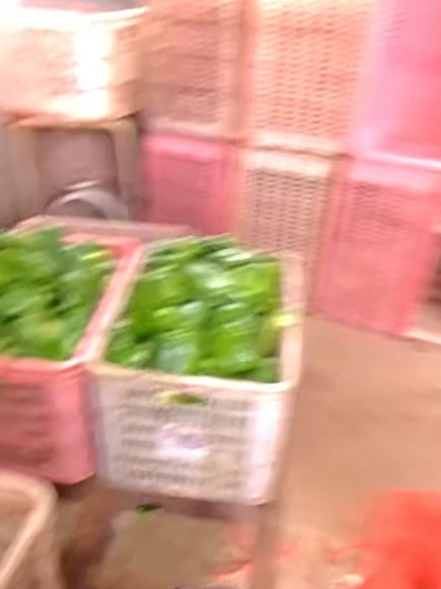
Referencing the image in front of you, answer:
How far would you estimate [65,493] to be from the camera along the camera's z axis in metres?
1.097

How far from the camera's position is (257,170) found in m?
1.774

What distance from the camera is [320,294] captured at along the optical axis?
1.867 m

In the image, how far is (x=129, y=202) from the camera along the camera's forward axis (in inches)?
92.43

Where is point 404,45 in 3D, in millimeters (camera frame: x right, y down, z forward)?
(457, -607, 1554)

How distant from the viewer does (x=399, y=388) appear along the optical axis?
1509 millimetres

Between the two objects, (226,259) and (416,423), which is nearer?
(226,259)

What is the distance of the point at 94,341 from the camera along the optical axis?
1.023 m

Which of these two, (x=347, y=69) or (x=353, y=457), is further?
(x=347, y=69)

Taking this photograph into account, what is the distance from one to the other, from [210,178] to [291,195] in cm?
53.0

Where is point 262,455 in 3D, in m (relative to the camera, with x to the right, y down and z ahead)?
(0.075, 0.285, 0.994)

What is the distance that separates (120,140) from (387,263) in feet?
3.475

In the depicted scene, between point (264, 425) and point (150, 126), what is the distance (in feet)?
4.854

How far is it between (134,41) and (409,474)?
1.558 metres

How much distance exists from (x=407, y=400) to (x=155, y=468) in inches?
29.07

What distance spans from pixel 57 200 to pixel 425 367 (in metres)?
1.864

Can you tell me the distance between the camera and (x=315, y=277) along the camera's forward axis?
6.063ft

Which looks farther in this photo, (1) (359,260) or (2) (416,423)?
(1) (359,260)

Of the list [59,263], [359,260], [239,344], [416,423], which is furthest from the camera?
[359,260]

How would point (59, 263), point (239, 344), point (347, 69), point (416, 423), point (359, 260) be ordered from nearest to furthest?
point (239, 344)
point (59, 263)
point (416, 423)
point (347, 69)
point (359, 260)

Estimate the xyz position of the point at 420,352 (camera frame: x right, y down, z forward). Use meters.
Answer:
(0.595, 0.178, 1.733)

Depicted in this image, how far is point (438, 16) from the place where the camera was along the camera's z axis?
1519 millimetres

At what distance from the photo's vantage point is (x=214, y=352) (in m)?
0.982
